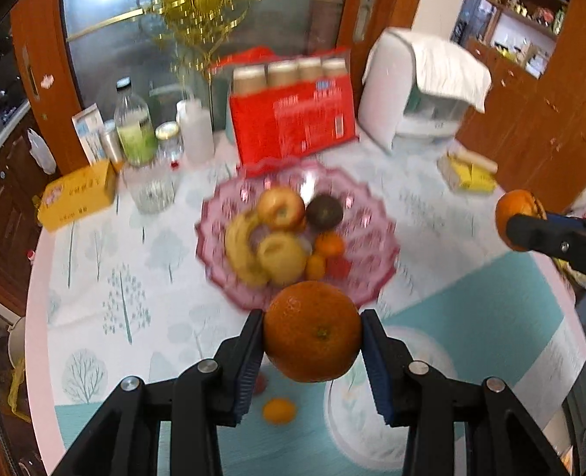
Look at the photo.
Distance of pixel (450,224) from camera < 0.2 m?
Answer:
no
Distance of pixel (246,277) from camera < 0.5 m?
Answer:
yes
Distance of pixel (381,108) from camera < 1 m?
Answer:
yes
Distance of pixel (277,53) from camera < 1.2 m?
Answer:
yes
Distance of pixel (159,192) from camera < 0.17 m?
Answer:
no
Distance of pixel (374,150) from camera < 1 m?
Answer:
yes
